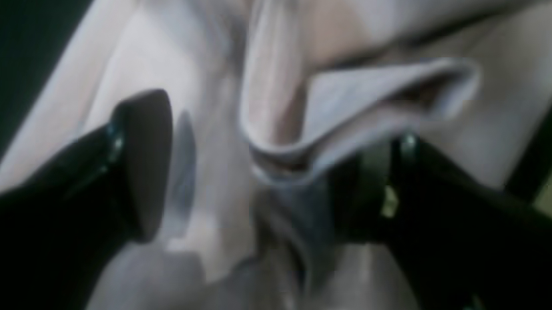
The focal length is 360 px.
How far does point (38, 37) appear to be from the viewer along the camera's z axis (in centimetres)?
13.1

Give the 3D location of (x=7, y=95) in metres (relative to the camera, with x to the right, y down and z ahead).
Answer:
(-0.103, -0.023, 0.132)

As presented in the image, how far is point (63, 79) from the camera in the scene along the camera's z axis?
0.436ft

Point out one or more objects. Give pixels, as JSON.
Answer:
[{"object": "shirt", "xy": [355, 93]}]

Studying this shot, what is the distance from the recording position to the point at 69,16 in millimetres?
131

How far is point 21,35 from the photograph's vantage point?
0.131m

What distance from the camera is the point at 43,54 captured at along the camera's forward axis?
0.132 metres

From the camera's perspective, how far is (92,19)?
5.18 inches

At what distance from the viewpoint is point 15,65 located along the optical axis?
0.131 metres

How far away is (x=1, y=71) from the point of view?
0.131 m
